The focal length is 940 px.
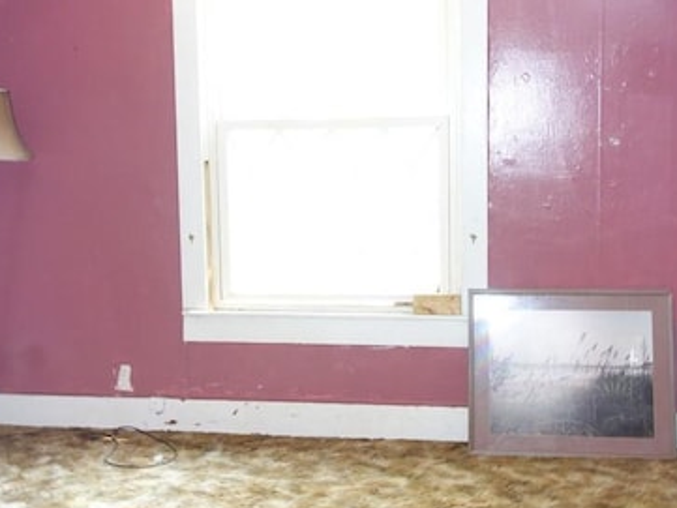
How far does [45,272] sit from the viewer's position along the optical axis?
388 cm

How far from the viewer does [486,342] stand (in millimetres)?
3574

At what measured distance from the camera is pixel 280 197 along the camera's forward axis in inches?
146

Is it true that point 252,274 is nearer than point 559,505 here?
No

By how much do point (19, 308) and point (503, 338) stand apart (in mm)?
1964

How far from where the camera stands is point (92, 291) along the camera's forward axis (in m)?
3.85

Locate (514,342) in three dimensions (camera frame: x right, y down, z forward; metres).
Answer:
(0.67, 0.33, 3.55)

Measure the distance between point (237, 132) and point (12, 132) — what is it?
0.84m

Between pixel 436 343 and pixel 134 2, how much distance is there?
1765 mm

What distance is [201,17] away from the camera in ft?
11.8

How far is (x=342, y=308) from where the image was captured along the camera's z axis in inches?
146

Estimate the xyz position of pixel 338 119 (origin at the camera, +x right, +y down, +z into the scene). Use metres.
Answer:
(0.00, -0.52, 3.58)

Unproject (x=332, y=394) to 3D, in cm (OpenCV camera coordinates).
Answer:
(-2, 56, 376)

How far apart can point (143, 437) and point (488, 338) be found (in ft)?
4.65

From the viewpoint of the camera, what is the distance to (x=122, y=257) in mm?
3812

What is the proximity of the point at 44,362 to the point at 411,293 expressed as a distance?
5.06 feet

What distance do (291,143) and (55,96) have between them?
97cm

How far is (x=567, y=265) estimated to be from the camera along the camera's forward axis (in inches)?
139

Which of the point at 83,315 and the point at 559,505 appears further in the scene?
the point at 83,315

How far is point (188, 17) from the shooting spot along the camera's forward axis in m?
3.58
